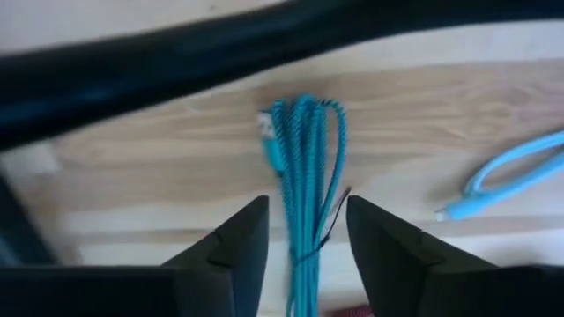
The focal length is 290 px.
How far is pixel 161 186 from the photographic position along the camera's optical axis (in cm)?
17.0

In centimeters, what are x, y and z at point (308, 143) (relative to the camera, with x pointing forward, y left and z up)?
(14.0, -1.2, 0.9)

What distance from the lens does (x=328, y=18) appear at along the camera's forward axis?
123mm

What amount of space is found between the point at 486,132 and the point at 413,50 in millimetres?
63

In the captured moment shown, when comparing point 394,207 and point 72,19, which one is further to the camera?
point 394,207

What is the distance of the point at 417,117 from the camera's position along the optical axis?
14.8cm

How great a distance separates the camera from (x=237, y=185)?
6.68 inches

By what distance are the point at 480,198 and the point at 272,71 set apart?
0.458 feet

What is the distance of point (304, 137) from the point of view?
141 mm

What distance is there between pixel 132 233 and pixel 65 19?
0.128 meters

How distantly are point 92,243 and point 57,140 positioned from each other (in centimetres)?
7.8

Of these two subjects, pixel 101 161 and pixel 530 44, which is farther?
pixel 101 161

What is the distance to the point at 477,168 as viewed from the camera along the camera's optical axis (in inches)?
6.40

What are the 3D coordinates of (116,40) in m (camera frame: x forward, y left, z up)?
(0.129, 0.076, 0.055)

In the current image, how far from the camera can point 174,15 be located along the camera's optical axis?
124mm

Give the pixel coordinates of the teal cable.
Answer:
[303,167]

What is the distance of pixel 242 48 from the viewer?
128mm

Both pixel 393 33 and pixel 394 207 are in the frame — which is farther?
pixel 394 207
